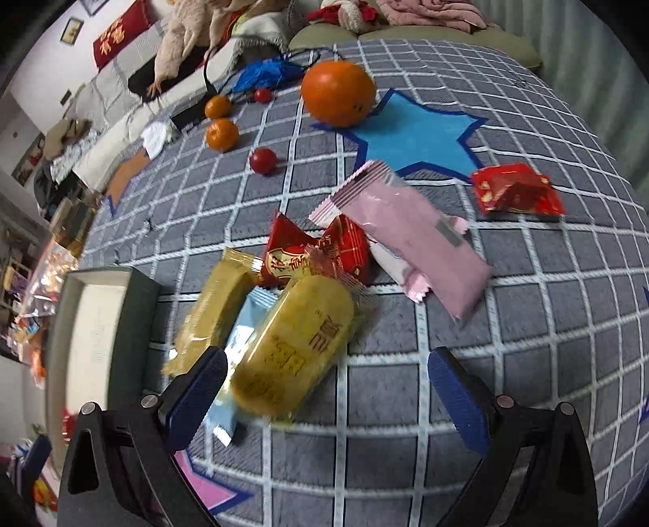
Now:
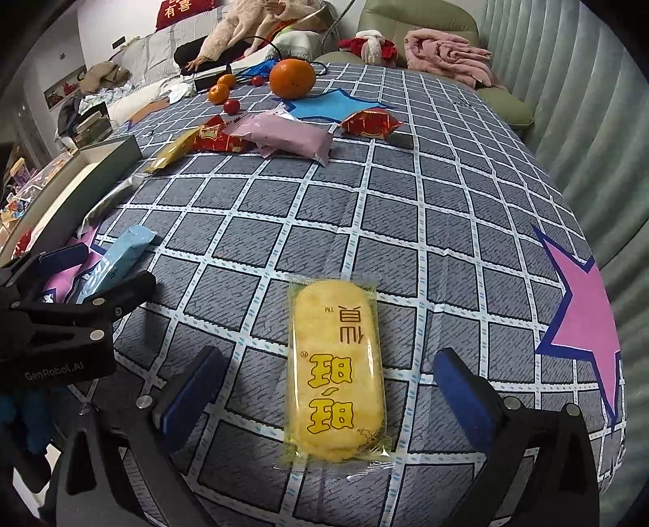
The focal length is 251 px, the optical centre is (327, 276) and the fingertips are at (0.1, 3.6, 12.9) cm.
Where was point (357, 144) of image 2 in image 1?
[508, 229]
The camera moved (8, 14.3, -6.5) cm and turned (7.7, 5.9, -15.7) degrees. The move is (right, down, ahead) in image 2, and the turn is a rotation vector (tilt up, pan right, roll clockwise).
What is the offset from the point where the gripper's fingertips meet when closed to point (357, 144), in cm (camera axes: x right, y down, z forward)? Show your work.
Match in image 1: (508, 229)
Lens distortion: too large to triangulate
Depth by eye ≈ 20.8 cm
Right of the camera ≈ 2.8 cm
Down from the camera ≈ -12.3 cm
From the fingertips = (right, down, depth) − fingertips = (2.8, -12.3, 20.8) − (0.1, 3.6, 12.9) = (2.7, -15.9, 7.9) cm
Would the fingertips close on that exact spot? no
